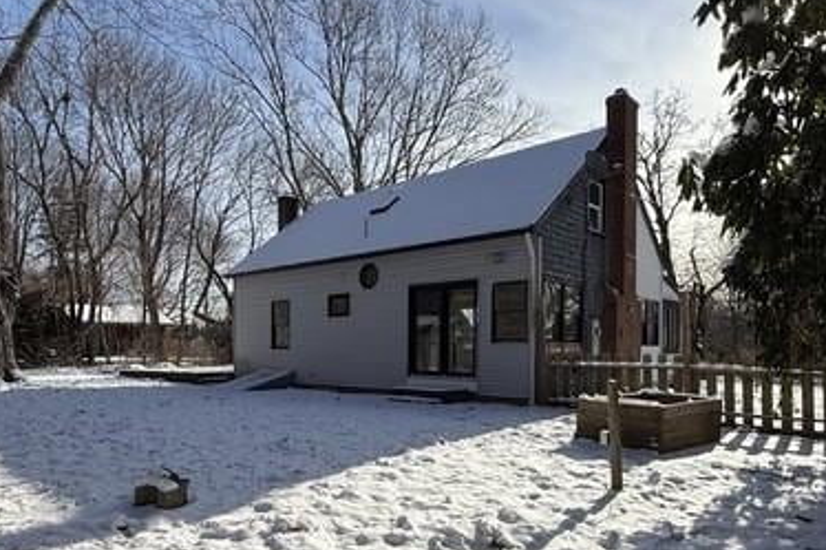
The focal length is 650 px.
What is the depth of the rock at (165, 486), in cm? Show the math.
Opposite edges: (133, 489), (190, 489)
True size ≈ 39.5 cm
Size in pixels = 190 - 133 = 57 px
Distance = focal length * true size / size in pixels = 650 * 39.5 / 57 = 450.4 cm
